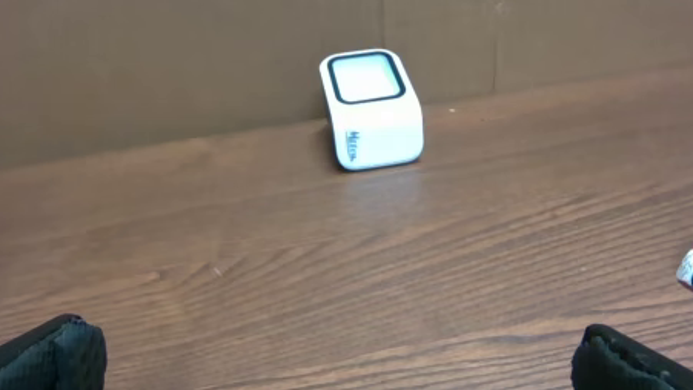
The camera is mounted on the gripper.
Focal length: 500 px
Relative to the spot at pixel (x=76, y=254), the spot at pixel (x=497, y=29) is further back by 191 millimeters.
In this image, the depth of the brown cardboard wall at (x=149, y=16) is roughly 539 millimeters.
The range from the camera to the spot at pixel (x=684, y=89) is 623 millimeters.
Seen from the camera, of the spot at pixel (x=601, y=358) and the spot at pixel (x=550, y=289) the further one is the spot at pixel (x=550, y=289).
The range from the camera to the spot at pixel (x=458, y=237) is 405 millimeters.
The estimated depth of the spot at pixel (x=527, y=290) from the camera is 350 millimeters.
